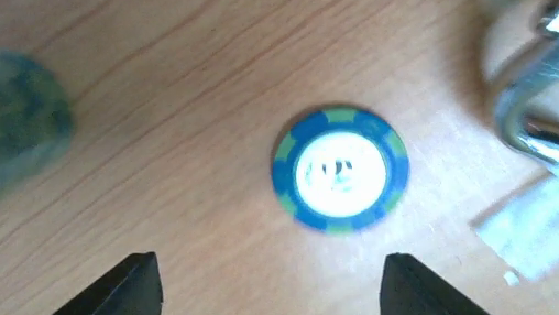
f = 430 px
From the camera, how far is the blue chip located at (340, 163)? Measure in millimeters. 125 millimeters
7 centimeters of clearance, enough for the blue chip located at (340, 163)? Yes
